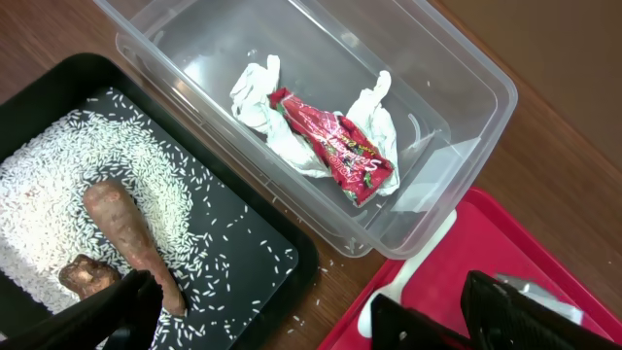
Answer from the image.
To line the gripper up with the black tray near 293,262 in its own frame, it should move 1.7 centimetres left and 13.1 centimetres down.
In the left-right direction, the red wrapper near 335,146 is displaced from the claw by 2.4 centimetres right.
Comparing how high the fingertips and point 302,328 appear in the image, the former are higher.
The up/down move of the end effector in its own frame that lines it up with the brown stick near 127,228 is 7.5 centimetres down.
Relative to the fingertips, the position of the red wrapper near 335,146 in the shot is higher.
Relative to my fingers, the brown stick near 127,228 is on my left.
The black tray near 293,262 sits 20.7 centimetres from the gripper's fingertips.
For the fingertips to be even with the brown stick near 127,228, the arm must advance 13.5 centimetres.
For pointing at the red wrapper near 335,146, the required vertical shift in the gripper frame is down.
